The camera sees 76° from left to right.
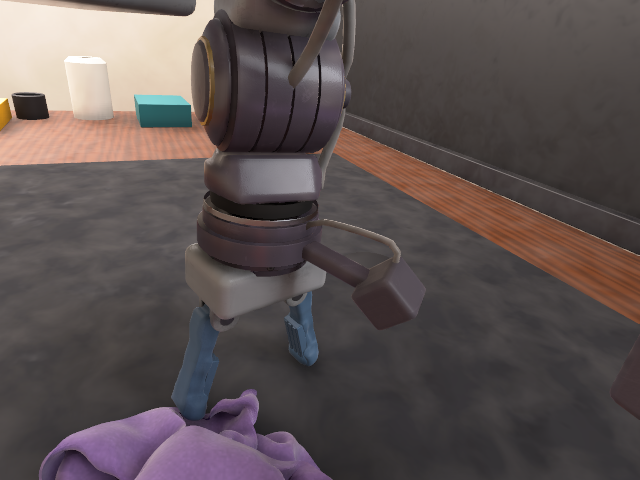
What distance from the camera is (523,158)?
0.700 m

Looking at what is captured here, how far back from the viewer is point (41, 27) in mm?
1949

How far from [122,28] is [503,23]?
6.710 feet

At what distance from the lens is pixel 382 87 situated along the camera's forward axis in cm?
103.7

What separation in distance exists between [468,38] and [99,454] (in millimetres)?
851

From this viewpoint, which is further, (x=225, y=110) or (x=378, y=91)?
(x=378, y=91)

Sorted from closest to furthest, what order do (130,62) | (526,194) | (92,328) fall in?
(92,328) < (526,194) < (130,62)

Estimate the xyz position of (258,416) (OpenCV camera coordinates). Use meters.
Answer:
(-0.039, 0.112, 0.257)

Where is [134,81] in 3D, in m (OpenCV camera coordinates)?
(-1.007, -0.860, 2.209)

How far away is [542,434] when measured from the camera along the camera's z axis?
26.3cm

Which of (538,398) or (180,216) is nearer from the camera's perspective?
(538,398)

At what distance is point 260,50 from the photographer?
16.7 cm

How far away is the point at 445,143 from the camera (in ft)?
2.829

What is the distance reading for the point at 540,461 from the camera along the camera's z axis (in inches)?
9.64

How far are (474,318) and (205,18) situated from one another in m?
2.381

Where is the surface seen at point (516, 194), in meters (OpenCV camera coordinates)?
(0.337, -0.078, 0.699)

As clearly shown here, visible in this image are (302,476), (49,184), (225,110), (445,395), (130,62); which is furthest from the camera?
(130,62)

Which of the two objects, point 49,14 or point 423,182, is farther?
point 49,14

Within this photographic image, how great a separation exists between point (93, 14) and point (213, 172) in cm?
236.7

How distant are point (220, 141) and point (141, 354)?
7.42 inches

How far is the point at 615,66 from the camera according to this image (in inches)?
21.91

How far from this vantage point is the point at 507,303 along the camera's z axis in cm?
40.0

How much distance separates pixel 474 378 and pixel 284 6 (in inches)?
10.79
